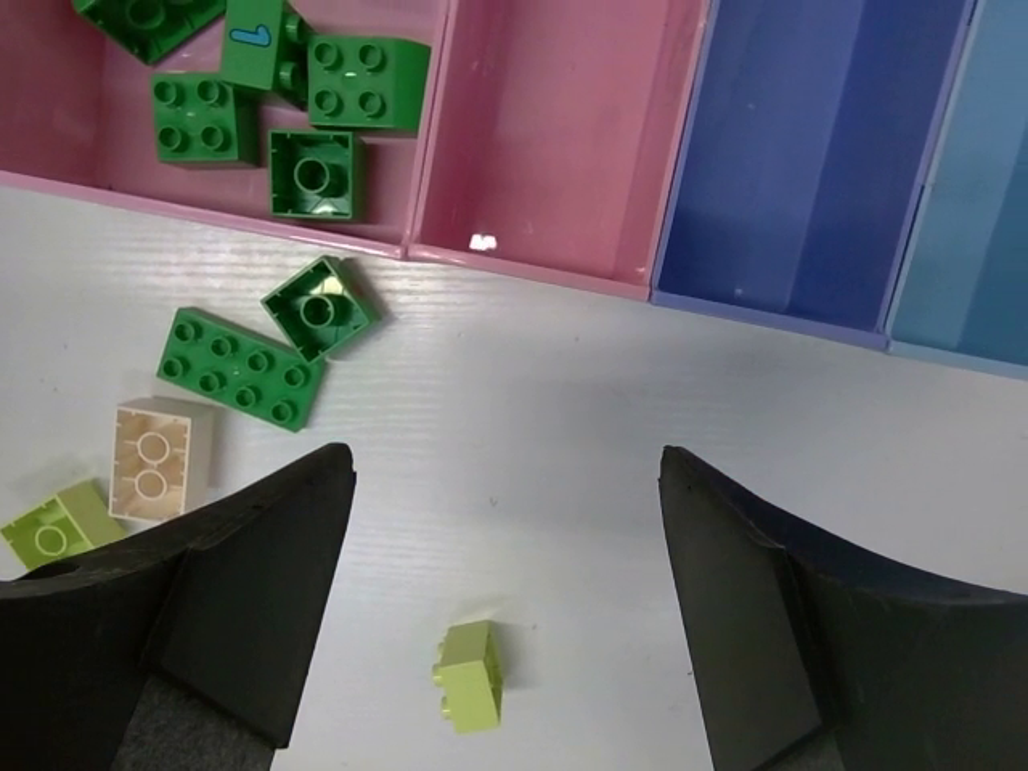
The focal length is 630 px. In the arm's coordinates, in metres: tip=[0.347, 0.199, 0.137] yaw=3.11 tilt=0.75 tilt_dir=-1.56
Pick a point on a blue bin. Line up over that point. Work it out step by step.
Blue bin: at (803, 159)
Spot straight below the gripper: (528, 390)
Gap right in the image ≈ 0.110 m
Gap up in the image ≈ 0.094 m
Image right, in the arm's axes = (cos(yaw), sin(yaw)) = (cos(3.11), sin(3.11)) = (-1.000, 0.032)
Image up, in the arm's axes = (-sin(yaw), cos(yaw)) = (-0.032, -1.000)
Move = gap right × image right + gap up × image up = 0.110 × (-1.000, 0.032) + 0.094 × (-0.032, -1.000) = (-0.113, -0.090) m
Goal = tip + move = (0.347, 0.199) + (-0.113, -0.090) = (0.234, 0.109) m
Length of the move = √((-0.113)² + (-0.090)²) = 0.144 m
Lined up to begin with (within 0.02 m)? 0.144 ≥ 0.02, so no
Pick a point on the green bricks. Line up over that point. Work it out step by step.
Green bricks: at (209, 116)
Spot straight below the gripper: (528, 390)
Gap right in the image ≈ -0.117 m
Gap up in the image ≈ 0.106 m
Image right, in the arm's axes = (cos(yaw), sin(yaw)) = (cos(3.11), sin(3.11)) = (-1.000, 0.032)
Image up, in the arm's axes = (-sin(yaw), cos(yaw)) = (-0.032, -1.000)
Move = gap right × image right + gap up × image up = -0.117 × (-1.000, 0.032) + 0.106 × (-0.032, -1.000) = (0.114, -0.110) m
Goal = tip + move = (0.347, 0.199) + (0.114, -0.110) = (0.461, 0.089) m
Length of the move = √(0.114² + (-0.110)²) = 0.158 m
Lined up to begin with (within 0.02 m)? 0.158 ≥ 0.02, so no
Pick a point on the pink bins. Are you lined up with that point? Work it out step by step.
Pink bins: at (546, 159)
Spot straight below the gripper: (528, 390)
Gap right in the image ≈ 0.007 m
Gap up in the image ≈ 0.093 m
Image right, in the arm's axes = (cos(yaw), sin(yaw)) = (cos(3.11), sin(3.11)) = (-1.000, 0.032)
Image up, in the arm's axes = (-sin(yaw), cos(yaw)) = (-0.032, -1.000)
Move = gap right × image right + gap up × image up = 0.007 × (-1.000, 0.032) + 0.093 × (-0.032, -1.000) = (-0.010, -0.093) m
Goal = tip + move = (0.347, 0.199) + (-0.010, -0.093) = (0.337, 0.106) m
Length of the move = √((-0.010)² + (-0.093)²) = 0.094 m
Lined up (within 0.02 m)? 0.094 ≥ 0.02, so no
